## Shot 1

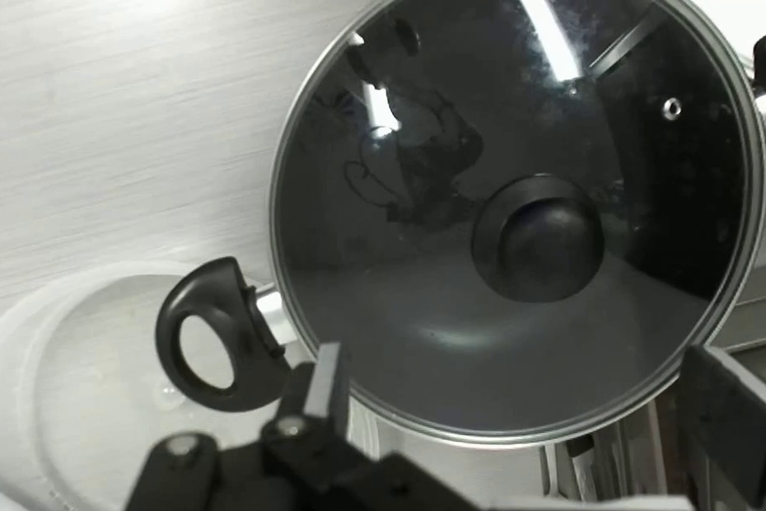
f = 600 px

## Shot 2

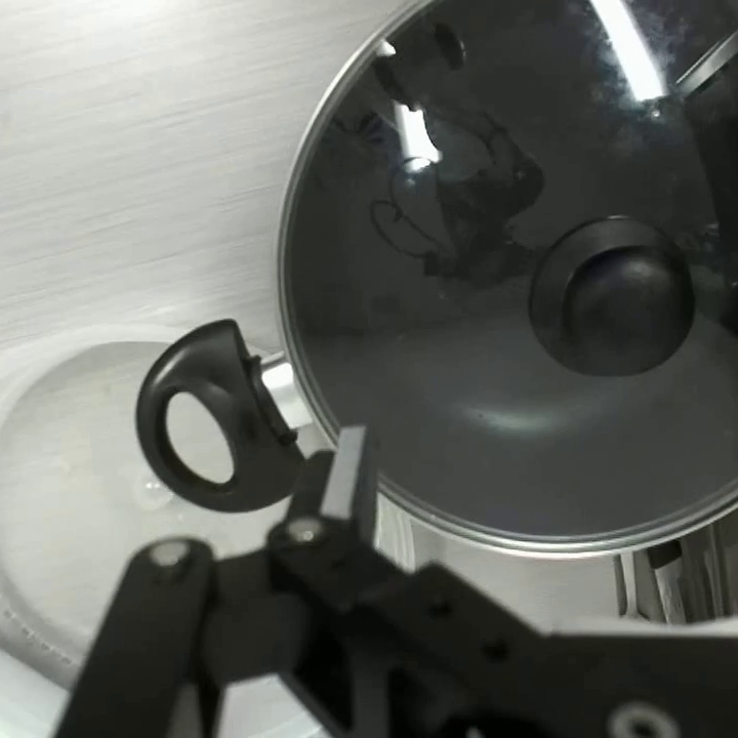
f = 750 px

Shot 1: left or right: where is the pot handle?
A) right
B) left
B) left

